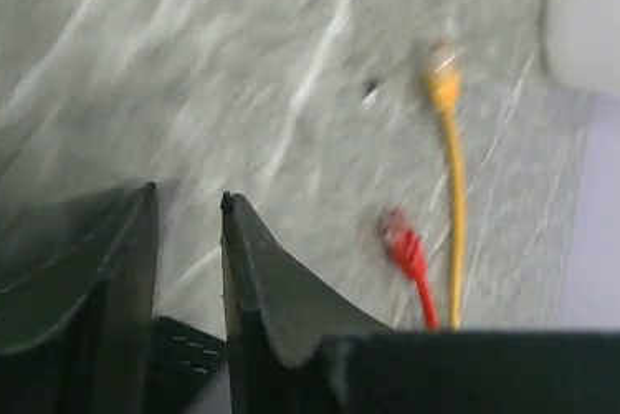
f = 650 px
(1) Ignoring left-right and up-down, how far ahead of the fingers along the gripper's axis is the yellow plug located at x=442, y=73?
[1] 0.02 meters [2] 0.01 meters [3] 0.11 meters [4] 0.05 meters
Solution: 3
(2) Please estimate how far the red plug located at x=405, y=250 lies ahead of the gripper tips along its pointing axis.
[1] 0.06 meters [2] 0.08 meters [3] 0.04 meters
Solution: 1
(3) Does the yellow plug located at x=442, y=73 appear on the right-hand side relative to the gripper?
[1] No [2] Yes
Solution: 2
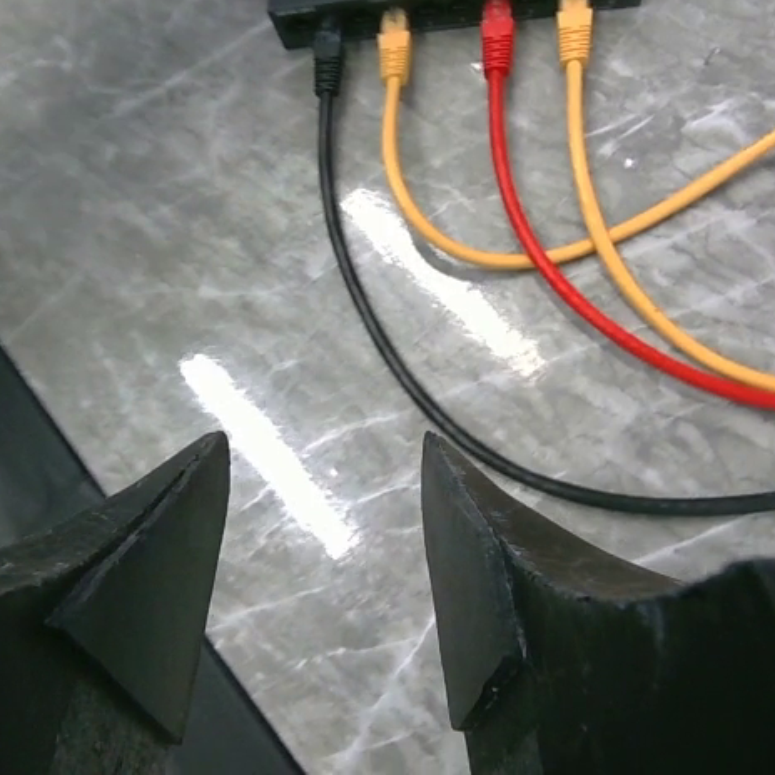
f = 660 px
(4) Ignoring left-right and up-down, how far ahead of the fingers along the gripper's axis is the red plug located at x=496, y=24?
[1] 0.20 meters [2] 0.11 meters
Solution: 1
(5) Does the red plug located at x=496, y=24 appear on the right-hand side relative to the gripper?
[1] Yes [2] No
Solution: 1
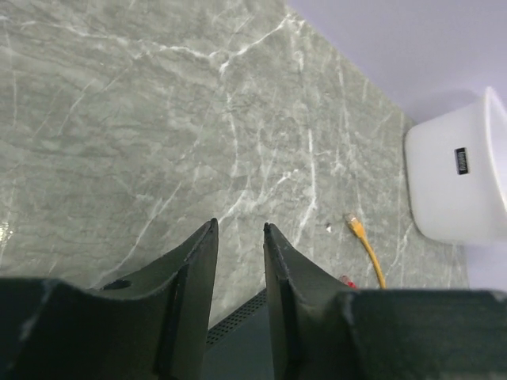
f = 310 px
(6) Ignoring left-right and up-down, how far ahead of the fingers along the gripper's axis is the yellow plug located at x=354, y=225?
[1] 0.07 meters [2] 0.15 meters
Solution: 2
(7) Does the yellow plug located at x=354, y=225 appear on the right-hand side relative to the gripper?
[1] No [2] Yes
Solution: 2
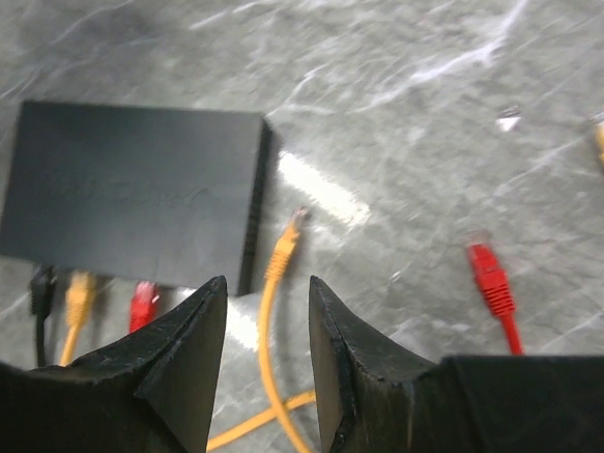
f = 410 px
(8) Ignoring left-right and up-down, how far ahead of the fingers along the gripper's axis is the red plug located at x=492, y=281?
[1] 0.03 meters [2] 0.05 meters [3] 0.02 meters
Solution: 1
(9) Does the red plug located at x=492, y=281 appear on the right-hand side relative to the gripper?
[1] No [2] Yes
Solution: 2
